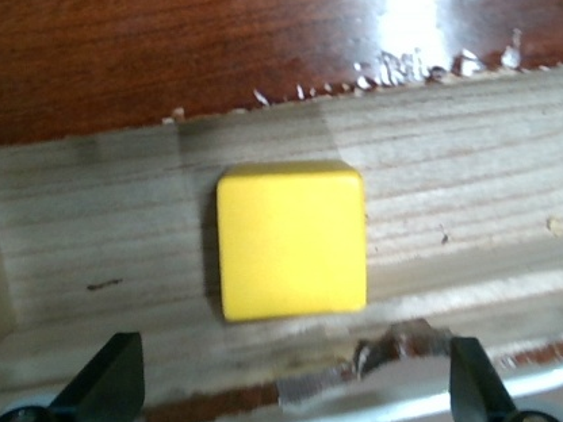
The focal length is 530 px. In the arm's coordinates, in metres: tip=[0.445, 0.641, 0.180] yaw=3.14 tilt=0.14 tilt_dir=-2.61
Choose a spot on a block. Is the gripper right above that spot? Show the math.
Block: pixel (293, 241)
Spot straight below the gripper: (299, 332)
Gap right in the picture ~ -0.001 m
Gap up in the picture ~ 0.032 m
Picture right, in the arm's axes = (cos(yaw), sin(yaw)) = (cos(3.14), sin(3.14)) = (-1.000, 0.002)
Picture up, in the arm's axes = (-sin(yaw), cos(yaw)) = (-0.002, -1.000)
Move = gap right * picture right + gap up * picture up = -0.001 * (-1.000, 0.002) + 0.032 * (-0.002, -1.000) = (0.001, -0.032) m
Target = tip + move = (0.445, 0.641) + (0.001, -0.032) = (0.446, 0.609) m
Length of the move = sqrt(0.001**2 + (-0.032)**2) = 0.032 m
Lined up (within 0.02 m)? 0.032 >= 0.02, so no
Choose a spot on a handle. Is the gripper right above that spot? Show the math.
Handle: pixel (401, 411)
Spot straight below the gripper: (299, 332)
Gap right in the picture ~ 0.040 m
Gap up in the picture ~ -0.042 m
Picture right, in the arm's axes = (cos(yaw), sin(yaw)) = (cos(3.14), sin(3.14)) = (-1.000, 0.002)
Picture up, in the arm's axes = (-sin(yaw), cos(yaw)) = (-0.002, -1.000)
Move = gap right * picture right + gap up * picture up = 0.040 * (-1.000, 0.002) + (-0.042) * (-0.002, -1.000) = (-0.040, 0.042) m
Target = tip + move = (0.445, 0.641) + (-0.040, 0.042) = (0.405, 0.683) m
Length of the move = sqrt((-0.040)**2 + 0.042**2) = 0.058 m
Lined up (within 0.02 m)? 0.058 >= 0.02, so no
